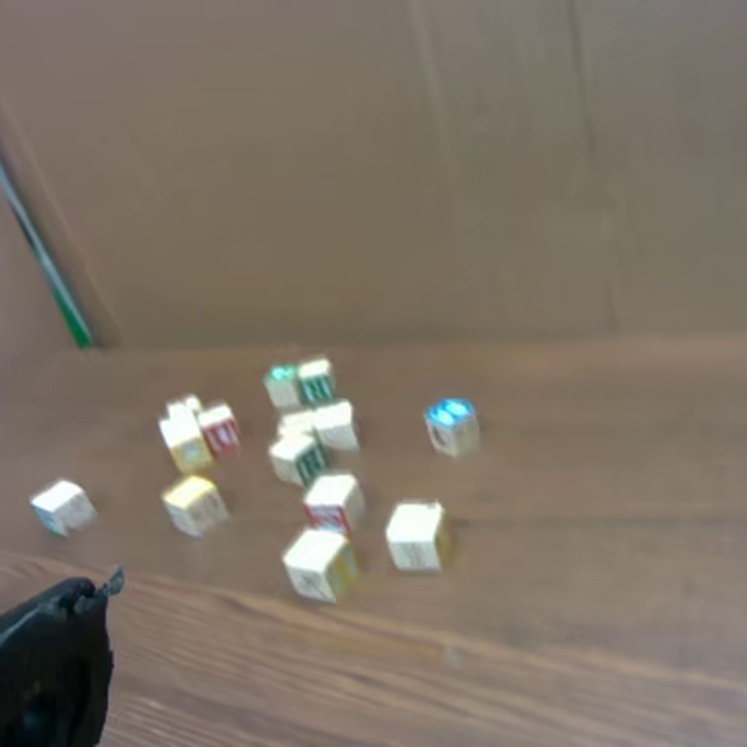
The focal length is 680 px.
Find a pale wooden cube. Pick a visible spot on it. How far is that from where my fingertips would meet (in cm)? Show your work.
Where the fingertips would meet: at (461, 618), depth ≈ 9.5 cm
Pale wooden cube: at (318, 557), depth ≈ 41.2 cm
Forward = object depth − fingertip depth = 41.2 − 9.5 = 31.7 cm
Right of the fingertips ≈ -8.8 cm
Down from the fingertips ≈ 7.9 cm
Total distance = √(forward² + right² + down²) = √(31.7² + (-8.8)² + 7.9²) = 33.8 cm
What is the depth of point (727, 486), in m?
0.432
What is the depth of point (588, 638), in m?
0.353
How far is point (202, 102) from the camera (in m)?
0.748
